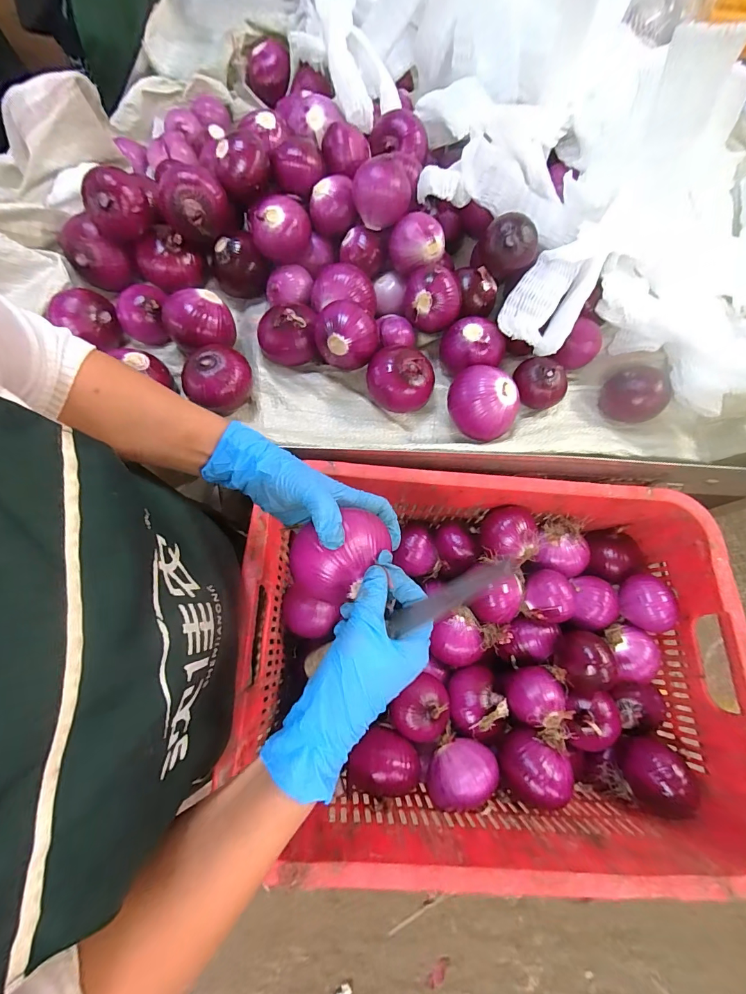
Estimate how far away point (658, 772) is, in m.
0.46
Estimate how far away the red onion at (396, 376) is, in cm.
53.4
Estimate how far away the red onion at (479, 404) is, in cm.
50.9
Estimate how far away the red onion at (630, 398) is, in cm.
54.5
